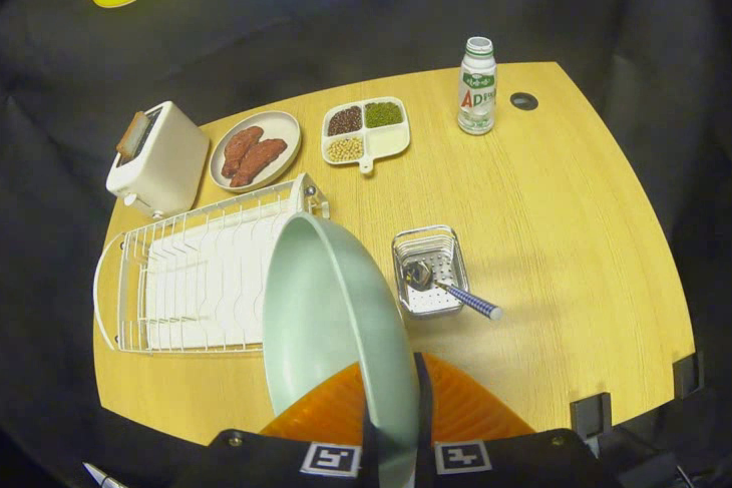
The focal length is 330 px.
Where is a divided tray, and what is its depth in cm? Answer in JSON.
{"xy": [363, 132], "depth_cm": 52.9}
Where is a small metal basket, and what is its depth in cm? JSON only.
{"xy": [436, 261], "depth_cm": 39.7}
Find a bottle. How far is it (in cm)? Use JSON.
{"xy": [478, 88], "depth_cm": 41.3}
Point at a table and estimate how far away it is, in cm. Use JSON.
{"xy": [575, 258], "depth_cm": 41.1}
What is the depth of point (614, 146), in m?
0.479
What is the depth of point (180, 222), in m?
0.504
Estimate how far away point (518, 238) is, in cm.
43.3
